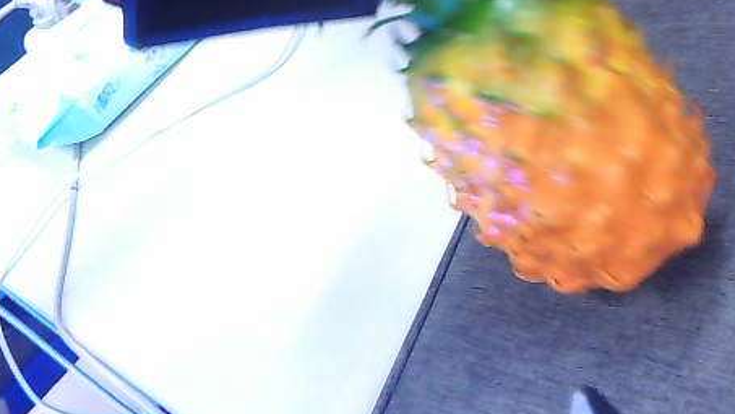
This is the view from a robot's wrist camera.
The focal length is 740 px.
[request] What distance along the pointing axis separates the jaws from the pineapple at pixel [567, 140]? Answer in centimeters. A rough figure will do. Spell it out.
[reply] fifteen centimetres
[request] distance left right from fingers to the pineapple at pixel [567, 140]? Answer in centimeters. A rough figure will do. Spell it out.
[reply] eight centimetres to the right
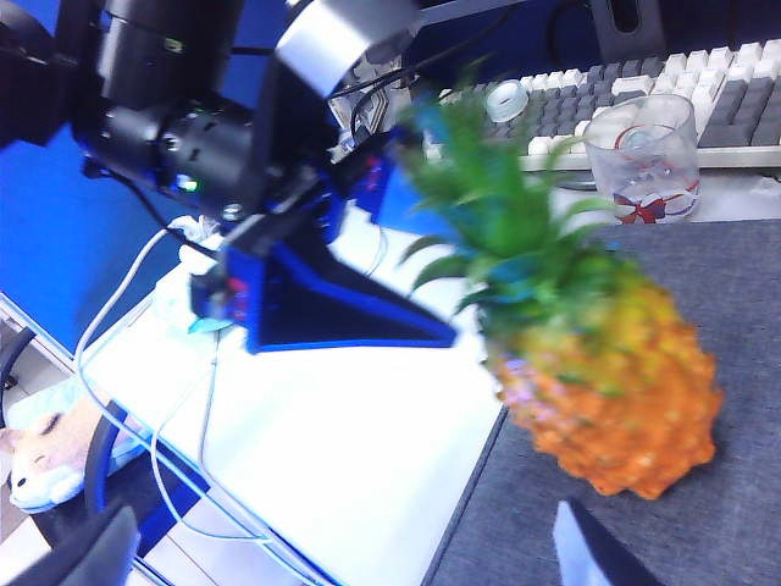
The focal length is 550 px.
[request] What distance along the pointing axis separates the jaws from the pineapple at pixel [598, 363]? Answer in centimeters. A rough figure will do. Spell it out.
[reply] twelve centimetres
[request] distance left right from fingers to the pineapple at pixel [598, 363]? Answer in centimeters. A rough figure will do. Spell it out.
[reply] nine centimetres to the right
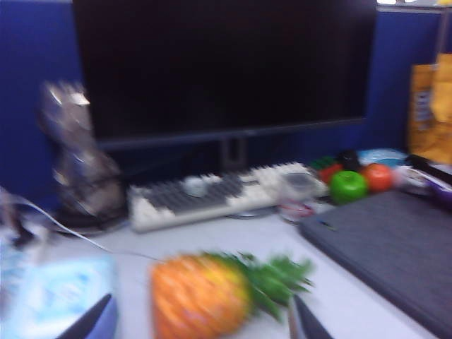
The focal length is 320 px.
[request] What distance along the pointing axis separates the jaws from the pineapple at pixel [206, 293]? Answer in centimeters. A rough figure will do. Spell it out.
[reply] eighteen centimetres
